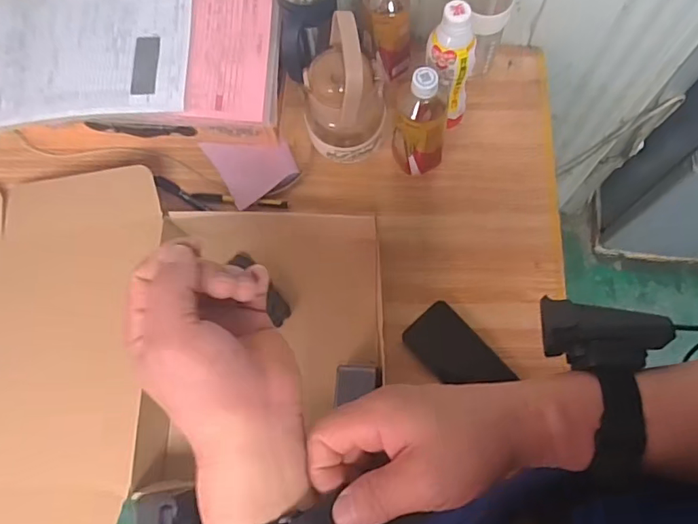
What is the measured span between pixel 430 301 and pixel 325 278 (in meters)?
0.147

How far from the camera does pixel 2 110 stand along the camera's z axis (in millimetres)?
735

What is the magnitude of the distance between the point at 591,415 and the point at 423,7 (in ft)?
2.123

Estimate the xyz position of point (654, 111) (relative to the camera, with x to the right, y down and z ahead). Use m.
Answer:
(0.571, -0.281, 0.900)

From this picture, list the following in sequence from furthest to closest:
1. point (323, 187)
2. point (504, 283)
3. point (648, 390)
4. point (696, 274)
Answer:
1. point (696, 274)
2. point (323, 187)
3. point (504, 283)
4. point (648, 390)

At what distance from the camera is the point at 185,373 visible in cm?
27.9

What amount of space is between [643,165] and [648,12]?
59.3cm

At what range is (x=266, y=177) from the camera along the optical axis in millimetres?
746

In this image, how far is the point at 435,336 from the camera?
959 mm

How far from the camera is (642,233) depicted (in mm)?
1309

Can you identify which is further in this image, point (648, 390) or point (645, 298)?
point (645, 298)

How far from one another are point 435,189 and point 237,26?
0.347 metres

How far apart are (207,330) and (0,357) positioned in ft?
1.853

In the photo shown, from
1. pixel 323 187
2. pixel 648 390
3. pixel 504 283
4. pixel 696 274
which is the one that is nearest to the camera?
pixel 648 390

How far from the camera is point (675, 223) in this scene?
1.282m

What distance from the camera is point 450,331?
0.949 meters

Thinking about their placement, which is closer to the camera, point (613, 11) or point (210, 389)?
point (210, 389)

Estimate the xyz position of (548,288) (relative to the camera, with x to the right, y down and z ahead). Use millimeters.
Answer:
(275, 37, 681)

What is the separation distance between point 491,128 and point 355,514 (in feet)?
1.943

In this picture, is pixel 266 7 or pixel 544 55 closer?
pixel 266 7

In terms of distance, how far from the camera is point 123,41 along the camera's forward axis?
70.8cm

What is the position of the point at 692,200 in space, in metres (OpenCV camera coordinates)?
(0.897, -0.161, 1.250)

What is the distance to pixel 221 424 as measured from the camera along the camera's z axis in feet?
0.942
